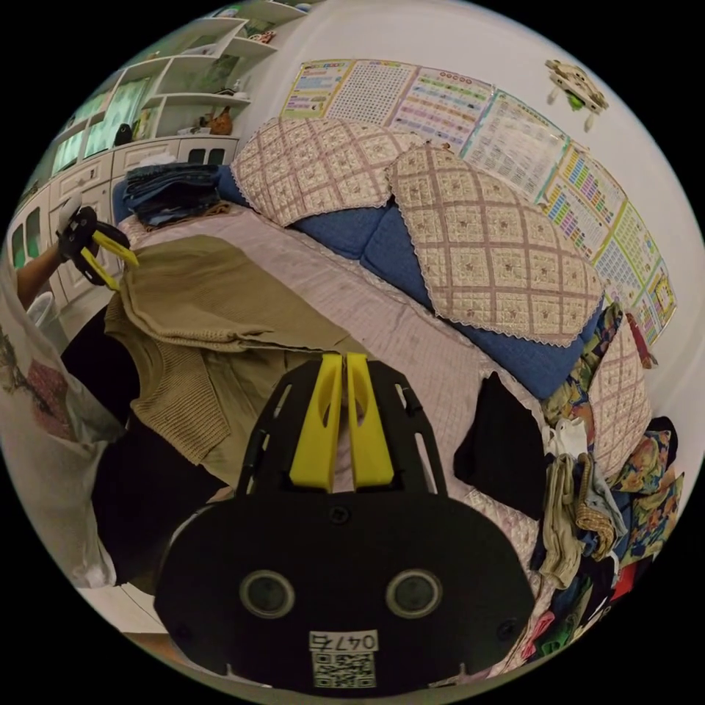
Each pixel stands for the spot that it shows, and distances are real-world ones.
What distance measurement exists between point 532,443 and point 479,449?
33.1cm

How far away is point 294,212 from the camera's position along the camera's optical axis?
778 millimetres

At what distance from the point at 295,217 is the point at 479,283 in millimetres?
821

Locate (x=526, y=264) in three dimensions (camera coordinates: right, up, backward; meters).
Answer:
(0.648, 0.355, -0.569)

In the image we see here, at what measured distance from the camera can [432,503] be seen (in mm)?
47

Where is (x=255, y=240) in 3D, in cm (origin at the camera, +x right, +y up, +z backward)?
(-38.8, 45.8, -67.5)

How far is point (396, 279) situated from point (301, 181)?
648 mm

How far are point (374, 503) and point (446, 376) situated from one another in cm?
59.6

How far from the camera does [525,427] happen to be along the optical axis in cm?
53.8

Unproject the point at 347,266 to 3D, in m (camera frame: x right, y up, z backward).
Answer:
(-0.032, 0.377, -0.798)

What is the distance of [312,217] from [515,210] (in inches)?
33.20

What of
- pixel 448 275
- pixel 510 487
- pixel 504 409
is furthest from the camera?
pixel 448 275

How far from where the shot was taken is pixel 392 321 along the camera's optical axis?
63.1 cm

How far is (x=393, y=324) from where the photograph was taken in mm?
619

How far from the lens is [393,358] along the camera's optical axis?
1.736 ft

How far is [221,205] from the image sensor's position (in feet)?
2.464

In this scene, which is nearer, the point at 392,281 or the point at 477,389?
the point at 477,389

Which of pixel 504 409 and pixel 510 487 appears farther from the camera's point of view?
pixel 504 409

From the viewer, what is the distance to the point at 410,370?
537 millimetres

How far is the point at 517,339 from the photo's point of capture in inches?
25.55

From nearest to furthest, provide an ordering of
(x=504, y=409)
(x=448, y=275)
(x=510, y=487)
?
(x=510, y=487), (x=504, y=409), (x=448, y=275)

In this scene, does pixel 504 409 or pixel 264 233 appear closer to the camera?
pixel 504 409

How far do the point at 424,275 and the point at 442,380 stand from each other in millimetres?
396
